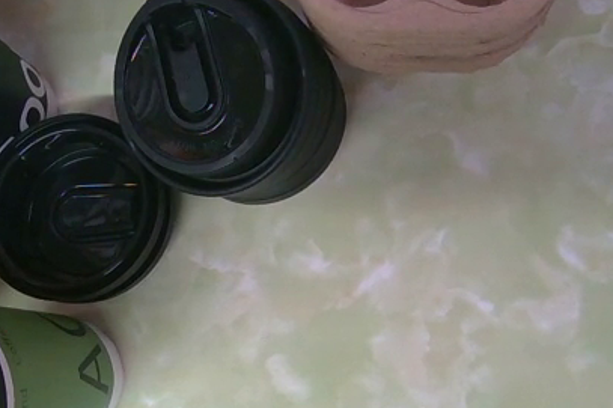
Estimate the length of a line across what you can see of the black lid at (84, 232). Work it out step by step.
Actual span ~ 9.2 cm
Opposite edges: (12, 143), (129, 287)
Span in the image = sqrt((129 - 12)**2 + (287 - 143)**2) = 186 px
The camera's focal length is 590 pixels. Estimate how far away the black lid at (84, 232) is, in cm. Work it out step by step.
Distance = focal length * actual span / span in the image = 590 * 9.2 / 186 = 29.2 cm
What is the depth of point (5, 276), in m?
0.270
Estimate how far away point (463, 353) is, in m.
0.273
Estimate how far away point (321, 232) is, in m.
0.289
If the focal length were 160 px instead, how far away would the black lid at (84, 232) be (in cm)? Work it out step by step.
Distance = focal length * actual span / span in the image = 160 * 9.2 / 186 = 7.9 cm
